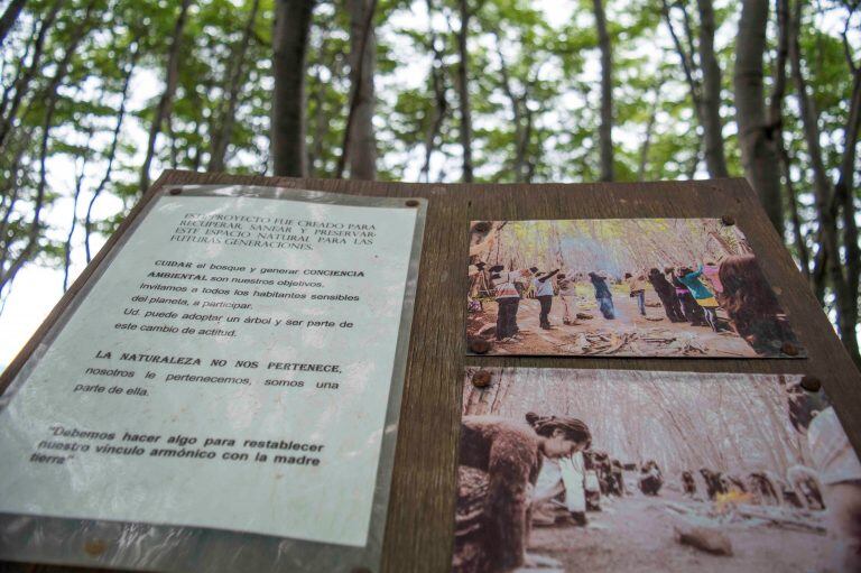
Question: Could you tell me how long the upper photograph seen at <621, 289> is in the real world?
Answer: 8.1 inches

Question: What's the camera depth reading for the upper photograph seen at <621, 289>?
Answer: 19.6 inches

